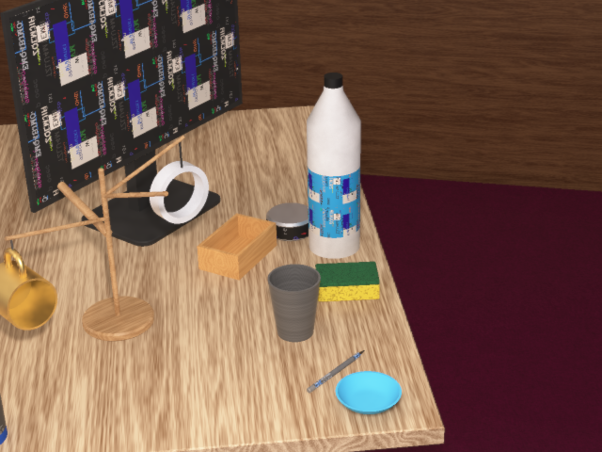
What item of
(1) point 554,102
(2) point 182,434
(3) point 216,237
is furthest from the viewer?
(1) point 554,102

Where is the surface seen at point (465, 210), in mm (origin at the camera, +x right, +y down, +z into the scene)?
(579, -55, 4001)

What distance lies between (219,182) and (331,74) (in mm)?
449

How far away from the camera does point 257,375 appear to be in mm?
1631

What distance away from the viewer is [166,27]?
1962 mm

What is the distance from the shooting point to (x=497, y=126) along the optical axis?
13.338ft

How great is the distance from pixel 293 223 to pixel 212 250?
168mm

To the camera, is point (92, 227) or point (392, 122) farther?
point (392, 122)

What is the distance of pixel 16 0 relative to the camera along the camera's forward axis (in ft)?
13.794

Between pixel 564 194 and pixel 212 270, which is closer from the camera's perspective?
pixel 212 270

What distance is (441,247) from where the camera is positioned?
148.81 inches

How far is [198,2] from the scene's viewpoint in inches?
79.23

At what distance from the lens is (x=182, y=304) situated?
5.899 feet

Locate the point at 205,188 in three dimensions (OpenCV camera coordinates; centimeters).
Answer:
(-15.0, -5.8, 177.7)

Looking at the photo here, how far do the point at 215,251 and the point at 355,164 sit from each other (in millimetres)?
269

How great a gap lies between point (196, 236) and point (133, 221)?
0.402 ft

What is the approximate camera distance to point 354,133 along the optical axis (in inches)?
71.49
